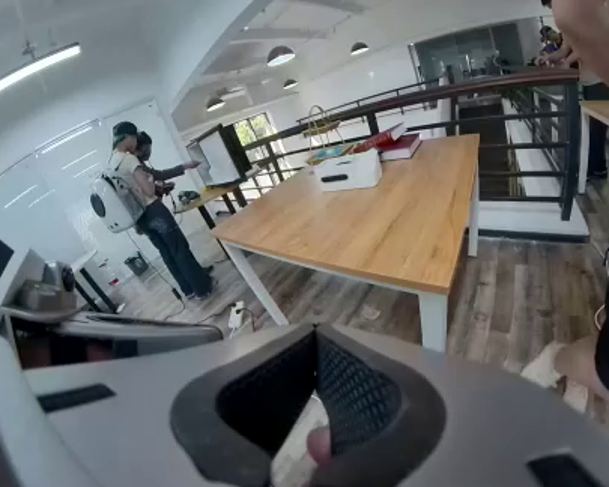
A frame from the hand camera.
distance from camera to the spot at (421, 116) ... 4956 mm
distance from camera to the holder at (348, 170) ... 791 mm
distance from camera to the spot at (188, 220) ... 3629 mm
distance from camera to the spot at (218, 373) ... 70 mm
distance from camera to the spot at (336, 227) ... 646 mm
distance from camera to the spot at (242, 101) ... 5350 mm
